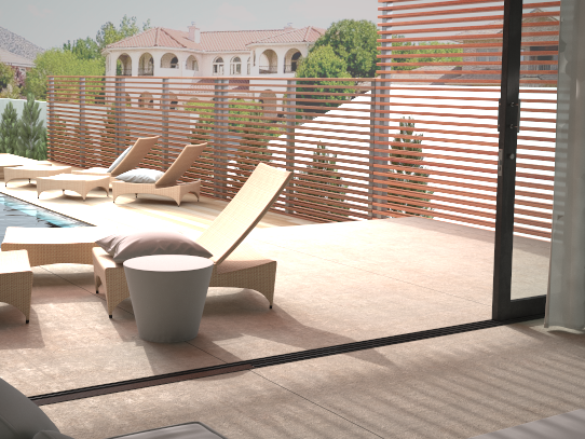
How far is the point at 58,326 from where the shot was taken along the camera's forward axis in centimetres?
531

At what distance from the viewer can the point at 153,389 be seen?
13.7 ft

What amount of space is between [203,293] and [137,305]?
0.34m

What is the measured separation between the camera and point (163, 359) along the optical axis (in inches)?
185

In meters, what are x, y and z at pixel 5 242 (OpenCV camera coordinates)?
(-1.86, 0.14, 6.27)

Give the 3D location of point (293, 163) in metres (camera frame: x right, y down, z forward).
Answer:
(0.01, -0.71, 12.08)

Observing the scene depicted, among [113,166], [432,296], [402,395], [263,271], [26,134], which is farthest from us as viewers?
[26,134]

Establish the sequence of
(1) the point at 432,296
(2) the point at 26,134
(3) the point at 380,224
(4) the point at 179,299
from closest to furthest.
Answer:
(4) the point at 179,299 → (1) the point at 432,296 → (3) the point at 380,224 → (2) the point at 26,134

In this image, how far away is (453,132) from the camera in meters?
9.39

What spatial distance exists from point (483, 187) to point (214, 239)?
386 cm

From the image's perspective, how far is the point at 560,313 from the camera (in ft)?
17.4

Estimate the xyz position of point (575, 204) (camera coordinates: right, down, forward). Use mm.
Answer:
(1543, -82, 5148)

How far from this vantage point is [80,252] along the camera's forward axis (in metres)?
6.33

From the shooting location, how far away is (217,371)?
444cm

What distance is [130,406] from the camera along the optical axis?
13.0 ft

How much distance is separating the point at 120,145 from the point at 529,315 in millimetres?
11982

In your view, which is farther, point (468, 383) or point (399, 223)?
point (399, 223)

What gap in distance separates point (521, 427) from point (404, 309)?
2770 mm

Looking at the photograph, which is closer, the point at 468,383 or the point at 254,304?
the point at 468,383

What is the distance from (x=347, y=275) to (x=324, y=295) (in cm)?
67

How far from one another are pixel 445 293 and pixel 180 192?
7013 mm

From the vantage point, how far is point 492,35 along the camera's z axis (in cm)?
886

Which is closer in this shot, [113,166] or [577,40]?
[577,40]
